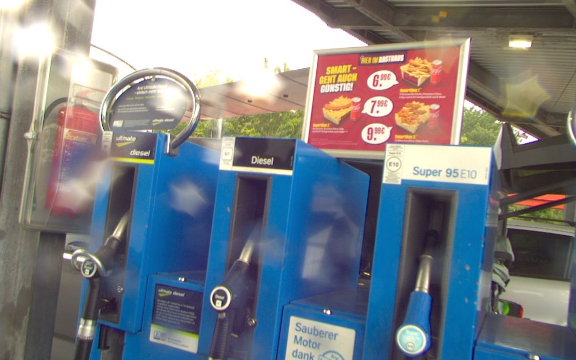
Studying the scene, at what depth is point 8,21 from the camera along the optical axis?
75.1 inches

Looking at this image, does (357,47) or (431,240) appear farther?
(431,240)

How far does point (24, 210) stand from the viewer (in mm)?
1867

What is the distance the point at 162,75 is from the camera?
1.29m

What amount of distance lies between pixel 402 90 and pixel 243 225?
697 millimetres

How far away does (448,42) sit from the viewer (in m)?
1.36

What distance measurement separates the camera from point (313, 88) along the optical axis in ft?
4.55

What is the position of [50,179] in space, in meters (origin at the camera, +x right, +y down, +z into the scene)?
(-0.90, 0.00, 1.81)

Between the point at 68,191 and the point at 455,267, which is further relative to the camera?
the point at 455,267

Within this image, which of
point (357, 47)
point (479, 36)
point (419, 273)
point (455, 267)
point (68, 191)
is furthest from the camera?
point (419, 273)

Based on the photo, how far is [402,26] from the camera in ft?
4.61

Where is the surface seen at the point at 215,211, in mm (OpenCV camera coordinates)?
(-231, 95, 1568)

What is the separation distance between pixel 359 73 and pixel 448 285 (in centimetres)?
120

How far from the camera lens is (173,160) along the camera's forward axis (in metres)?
1.37

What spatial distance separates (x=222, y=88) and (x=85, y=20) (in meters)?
12.0

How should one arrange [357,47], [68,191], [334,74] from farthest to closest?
1. [68,191]
2. [357,47]
3. [334,74]

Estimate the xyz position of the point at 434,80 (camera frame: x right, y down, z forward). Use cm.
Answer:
(34, -23, 128)

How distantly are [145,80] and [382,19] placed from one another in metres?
0.70

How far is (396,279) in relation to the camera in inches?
94.6

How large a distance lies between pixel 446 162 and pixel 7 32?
5.54ft

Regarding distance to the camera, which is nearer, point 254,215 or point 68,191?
point 68,191

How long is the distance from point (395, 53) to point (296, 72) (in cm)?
25

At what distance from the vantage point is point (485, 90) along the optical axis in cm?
138
